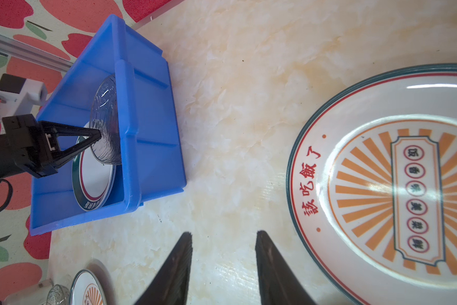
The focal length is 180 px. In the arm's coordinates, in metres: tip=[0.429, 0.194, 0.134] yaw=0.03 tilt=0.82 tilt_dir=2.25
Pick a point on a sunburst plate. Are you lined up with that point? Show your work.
Sunburst plate: pixel (390, 186)
Spot straight below the gripper: (280, 205)
Error right in the image ≈ 0.092 m
Error up in the image ≈ 0.022 m
Image right, in the arm's axes = (cos(yaw), sin(yaw)) = (cos(0.03), sin(0.03)) = (1.000, 0.030)
Image up, in the arm's axes = (-sin(yaw), cos(yaw)) = (-0.030, 1.000)
Move = error right * image right + error up * image up = 0.092 * (1.000, 0.030) + 0.022 * (-0.030, 1.000) = (0.091, 0.025) m
Target = tip + move = (0.429, 0.194) + (0.091, 0.025) = (0.520, 0.219) m
Distance to move = sqrt(0.091^2 + 0.025^2) = 0.094 m
Lined up (within 0.02 m)? 0.094 >= 0.02, so no
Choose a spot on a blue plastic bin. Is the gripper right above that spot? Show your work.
Blue plastic bin: pixel (148, 127)
Spot straight below the gripper: (280, 205)
Error right in the image ≈ -0.148 m
Error up in the image ≈ 0.088 m
Image right, in the arm's axes = (cos(yaw), sin(yaw)) = (cos(0.03), sin(0.03)) = (1.000, 0.030)
Image up, in the arm's axes = (-sin(yaw), cos(yaw)) = (-0.030, 1.000)
Move = error right * image right + error up * image up = -0.148 * (1.000, 0.030) + 0.088 * (-0.030, 1.000) = (-0.151, 0.084) m
Target = tip + move = (0.429, 0.194) + (-0.151, 0.084) = (0.278, 0.278) m
Distance to move = sqrt((-0.151)^2 + 0.084^2) = 0.173 m
Lined up (within 0.02 m)? 0.173 >= 0.02, so no
